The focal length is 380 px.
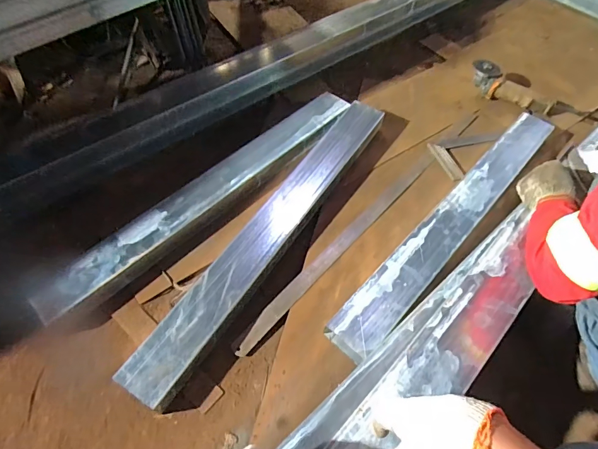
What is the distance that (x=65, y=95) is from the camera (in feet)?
4.046

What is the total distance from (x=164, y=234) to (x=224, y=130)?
41.3 centimetres

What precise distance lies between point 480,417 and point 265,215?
1.987ft

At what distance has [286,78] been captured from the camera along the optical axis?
3.974ft

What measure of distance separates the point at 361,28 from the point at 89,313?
3.737ft

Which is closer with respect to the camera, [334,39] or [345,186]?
[345,186]

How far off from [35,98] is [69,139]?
0.922ft

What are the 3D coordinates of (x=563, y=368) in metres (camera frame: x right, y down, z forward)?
(0.521, 0.284, 0.740)

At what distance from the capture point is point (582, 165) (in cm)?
85.6

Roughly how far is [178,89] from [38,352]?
0.943 metres

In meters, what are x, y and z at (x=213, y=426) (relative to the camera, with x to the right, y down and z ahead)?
(-0.155, 0.368, 0.692)

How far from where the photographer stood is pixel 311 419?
0.568 metres

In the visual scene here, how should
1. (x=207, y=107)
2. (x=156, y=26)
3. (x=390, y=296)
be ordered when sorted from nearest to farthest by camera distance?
(x=390, y=296)
(x=207, y=107)
(x=156, y=26)

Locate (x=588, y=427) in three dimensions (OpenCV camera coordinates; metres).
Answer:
(0.541, 0.381, 0.701)

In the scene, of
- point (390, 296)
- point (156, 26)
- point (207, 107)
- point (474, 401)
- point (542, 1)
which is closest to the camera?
point (474, 401)

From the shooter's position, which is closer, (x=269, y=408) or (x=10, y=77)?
(x=269, y=408)

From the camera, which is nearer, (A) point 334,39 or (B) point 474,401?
(B) point 474,401

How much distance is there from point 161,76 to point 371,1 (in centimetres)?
79.8

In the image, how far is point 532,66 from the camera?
1.417 meters

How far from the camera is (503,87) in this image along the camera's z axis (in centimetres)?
123.0

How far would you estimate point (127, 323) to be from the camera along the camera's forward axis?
30.89 inches

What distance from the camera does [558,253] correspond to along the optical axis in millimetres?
523

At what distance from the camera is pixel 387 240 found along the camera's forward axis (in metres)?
0.909
